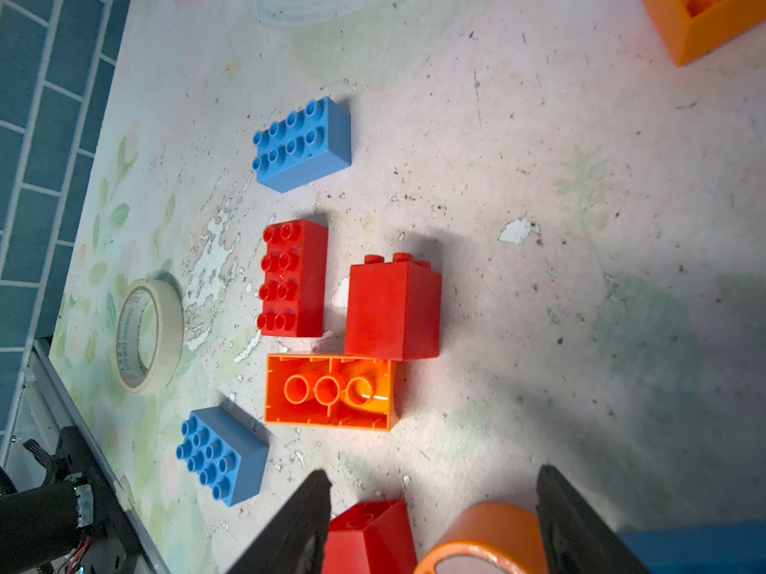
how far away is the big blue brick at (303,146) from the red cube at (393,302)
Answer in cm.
11.8 centimetres

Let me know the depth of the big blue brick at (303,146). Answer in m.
0.191 metres

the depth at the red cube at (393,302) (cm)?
13.5 centimetres

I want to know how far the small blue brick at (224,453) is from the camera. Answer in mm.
205 millimetres

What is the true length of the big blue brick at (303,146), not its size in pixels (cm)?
6.9 centimetres

